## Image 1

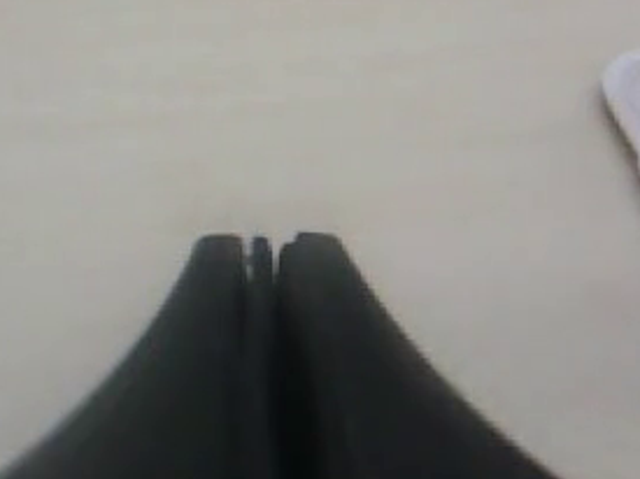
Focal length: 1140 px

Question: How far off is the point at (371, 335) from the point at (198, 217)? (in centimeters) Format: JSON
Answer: {"answer_cm": 32.9}

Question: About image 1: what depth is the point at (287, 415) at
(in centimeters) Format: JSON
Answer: {"answer_cm": 10.2}

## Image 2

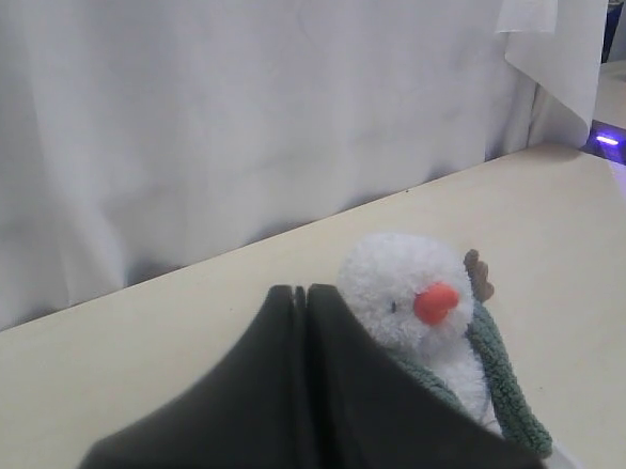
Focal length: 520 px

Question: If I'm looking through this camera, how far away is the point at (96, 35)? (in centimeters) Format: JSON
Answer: {"answer_cm": 50.0}

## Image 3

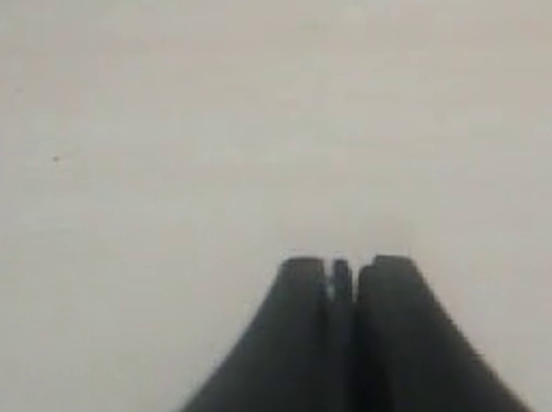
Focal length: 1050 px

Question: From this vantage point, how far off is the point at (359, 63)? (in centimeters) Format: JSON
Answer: {"answer_cm": 55.3}

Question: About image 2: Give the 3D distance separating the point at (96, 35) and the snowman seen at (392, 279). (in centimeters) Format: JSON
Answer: {"answer_cm": 36.5}

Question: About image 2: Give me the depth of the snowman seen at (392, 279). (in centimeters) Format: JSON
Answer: {"answer_cm": 39.2}

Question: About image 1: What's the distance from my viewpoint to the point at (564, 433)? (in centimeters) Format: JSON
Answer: {"answer_cm": 35.0}

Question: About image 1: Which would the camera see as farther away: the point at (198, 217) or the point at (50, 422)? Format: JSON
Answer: {"answer": "point at (198, 217)"}

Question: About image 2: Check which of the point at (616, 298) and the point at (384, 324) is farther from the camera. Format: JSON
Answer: {"answer": "point at (616, 298)"}

